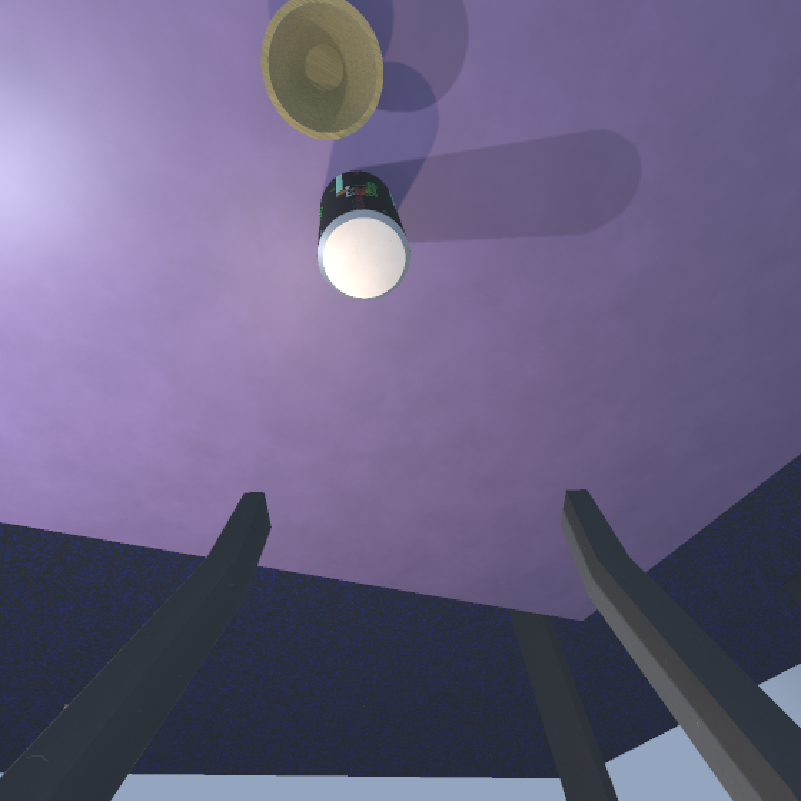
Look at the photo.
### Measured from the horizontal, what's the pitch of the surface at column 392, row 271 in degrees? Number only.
1

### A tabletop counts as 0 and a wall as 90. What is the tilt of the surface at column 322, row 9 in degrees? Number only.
65

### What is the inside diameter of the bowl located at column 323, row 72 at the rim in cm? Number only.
7.4

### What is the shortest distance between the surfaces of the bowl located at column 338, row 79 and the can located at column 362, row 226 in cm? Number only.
3.2

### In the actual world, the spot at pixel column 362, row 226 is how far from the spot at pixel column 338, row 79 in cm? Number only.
14.0

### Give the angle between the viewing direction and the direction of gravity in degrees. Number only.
38

